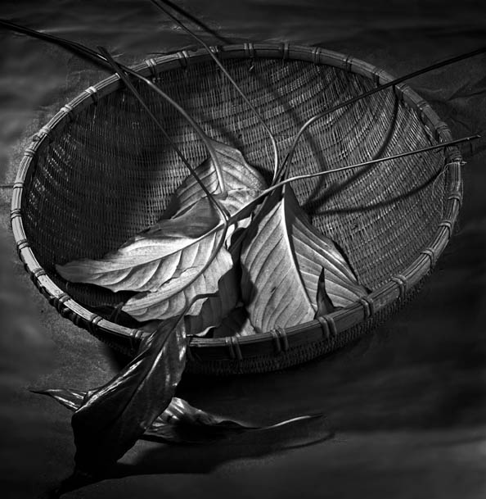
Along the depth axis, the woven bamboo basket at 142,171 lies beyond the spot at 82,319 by 0.24 meters.
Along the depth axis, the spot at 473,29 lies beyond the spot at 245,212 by 0.22 meters.
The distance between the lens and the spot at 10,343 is 1.24 meters.
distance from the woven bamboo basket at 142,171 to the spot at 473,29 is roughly 0.42 meters
